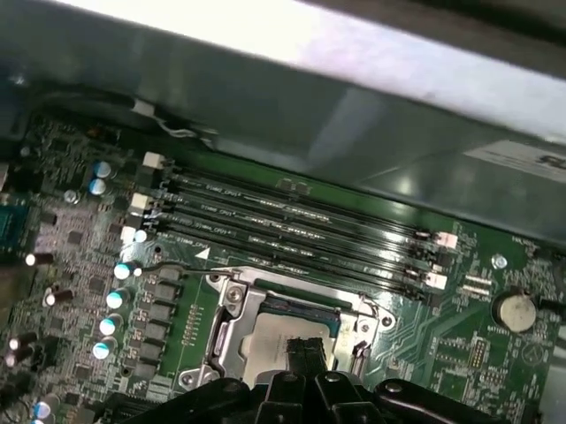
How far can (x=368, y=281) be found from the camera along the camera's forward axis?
0.606ft

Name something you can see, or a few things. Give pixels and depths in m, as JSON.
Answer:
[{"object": "coin battery", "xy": [515, 308], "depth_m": 0.184}, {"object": "cpu", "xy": [266, 344], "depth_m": 0.176}]

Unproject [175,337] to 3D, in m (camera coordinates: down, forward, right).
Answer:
(0.064, 0.182, -0.055)

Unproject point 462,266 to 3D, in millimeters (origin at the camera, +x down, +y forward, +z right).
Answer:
(27, 189, 98)

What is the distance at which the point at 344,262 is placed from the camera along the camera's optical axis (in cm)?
18.4

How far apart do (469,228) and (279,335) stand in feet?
0.383

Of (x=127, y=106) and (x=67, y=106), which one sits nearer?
(x=127, y=106)

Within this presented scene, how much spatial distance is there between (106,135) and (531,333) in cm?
25.1

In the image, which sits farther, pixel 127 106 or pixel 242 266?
pixel 242 266

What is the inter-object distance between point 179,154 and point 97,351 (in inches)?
4.20

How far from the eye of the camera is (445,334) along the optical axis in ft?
0.619

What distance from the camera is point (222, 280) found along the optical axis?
0.594ft

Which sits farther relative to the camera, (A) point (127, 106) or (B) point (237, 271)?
(B) point (237, 271)

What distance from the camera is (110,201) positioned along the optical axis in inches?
7.12

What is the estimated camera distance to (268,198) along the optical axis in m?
0.182

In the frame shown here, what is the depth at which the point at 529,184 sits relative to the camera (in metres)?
0.098

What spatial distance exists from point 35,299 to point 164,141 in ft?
0.344

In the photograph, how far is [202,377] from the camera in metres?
0.177
